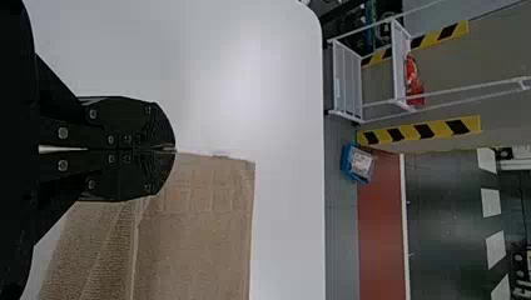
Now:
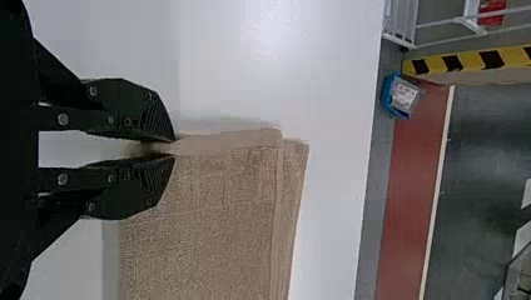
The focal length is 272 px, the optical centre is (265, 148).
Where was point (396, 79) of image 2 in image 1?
[352, 148]
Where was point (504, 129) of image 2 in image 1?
[453, 191]
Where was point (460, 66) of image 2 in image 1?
[402, 137]
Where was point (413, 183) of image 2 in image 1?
[382, 245]
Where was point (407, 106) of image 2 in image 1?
[365, 172]
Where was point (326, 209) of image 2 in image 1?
[293, 236]
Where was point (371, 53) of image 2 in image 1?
[316, 121]
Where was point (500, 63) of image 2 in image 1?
[431, 134]
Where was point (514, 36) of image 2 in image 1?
[435, 113]
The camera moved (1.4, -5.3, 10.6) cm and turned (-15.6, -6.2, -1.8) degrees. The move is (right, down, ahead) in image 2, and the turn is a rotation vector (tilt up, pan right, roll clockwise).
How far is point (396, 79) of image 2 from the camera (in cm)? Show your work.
Same point in image 1: (352, 148)
Lens distortion: small
Corrected for the turn = (352, 148) rotated by (15.6, 6.2, 1.8) degrees = (391, 74)
Disparity in x = 391 - 396 = -5 px, too small to triangulate
Estimated depth ≈ 170.7 cm
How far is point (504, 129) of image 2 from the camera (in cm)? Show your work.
Same point in image 1: (453, 191)
Lens distortion: small
Corrected for the turn = (453, 191) rotated by (15.6, 6.2, 1.8) degrees = (498, 124)
Disparity in x = 498 - 504 = -6 px, too small to triangulate
Estimated depth ≈ 354.3 cm
